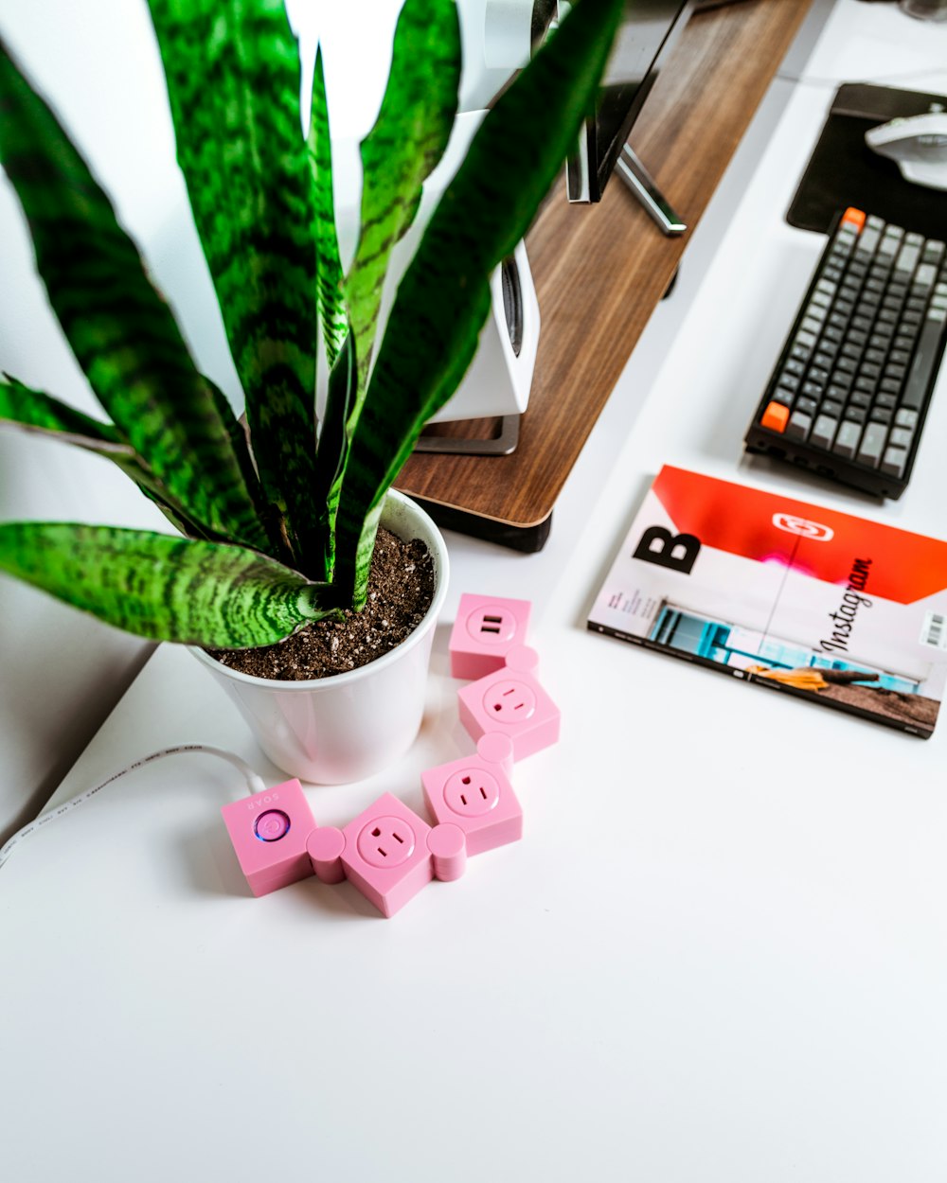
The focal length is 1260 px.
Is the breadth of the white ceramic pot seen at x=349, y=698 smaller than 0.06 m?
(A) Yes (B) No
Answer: (B)
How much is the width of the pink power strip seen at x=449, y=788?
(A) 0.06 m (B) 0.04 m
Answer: (A)
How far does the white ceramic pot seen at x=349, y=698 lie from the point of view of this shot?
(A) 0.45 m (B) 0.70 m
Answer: (B)
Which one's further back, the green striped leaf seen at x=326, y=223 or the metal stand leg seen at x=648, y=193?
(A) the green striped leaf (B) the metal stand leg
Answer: (B)
